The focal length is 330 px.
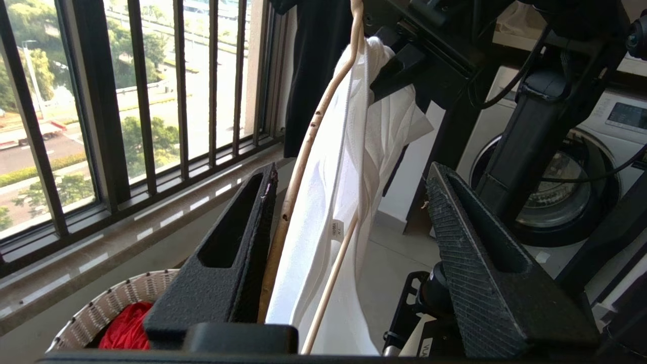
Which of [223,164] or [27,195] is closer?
[27,195]

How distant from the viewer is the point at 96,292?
88.4 centimetres

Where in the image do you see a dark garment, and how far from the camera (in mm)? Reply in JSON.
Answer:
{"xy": [313, 65], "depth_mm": 810}

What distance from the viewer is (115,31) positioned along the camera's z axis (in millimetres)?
837

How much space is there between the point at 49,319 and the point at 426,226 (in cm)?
147.1

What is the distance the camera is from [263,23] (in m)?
1.206

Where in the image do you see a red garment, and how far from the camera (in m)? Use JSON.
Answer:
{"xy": [126, 328], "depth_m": 0.676}

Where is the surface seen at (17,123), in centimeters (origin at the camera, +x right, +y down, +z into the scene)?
(-69.7, -14.4, 74.7)

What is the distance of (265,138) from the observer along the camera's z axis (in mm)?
1498

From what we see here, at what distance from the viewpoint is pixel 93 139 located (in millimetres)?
869

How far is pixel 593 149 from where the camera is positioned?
1114 mm

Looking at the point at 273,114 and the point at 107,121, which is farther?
the point at 273,114

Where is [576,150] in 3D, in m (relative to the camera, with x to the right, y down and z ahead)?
(0.877, -0.121, 1.118)

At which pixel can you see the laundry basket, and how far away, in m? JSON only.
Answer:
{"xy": [116, 303], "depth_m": 0.737}

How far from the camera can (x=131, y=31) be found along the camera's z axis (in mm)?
863

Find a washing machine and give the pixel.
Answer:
(571, 191)

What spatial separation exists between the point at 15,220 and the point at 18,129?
0.745ft

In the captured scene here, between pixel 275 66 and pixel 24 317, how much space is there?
3.705 feet

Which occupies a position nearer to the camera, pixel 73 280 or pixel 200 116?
pixel 73 280

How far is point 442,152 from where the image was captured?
1.489 m

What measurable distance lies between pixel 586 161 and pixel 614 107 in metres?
0.187
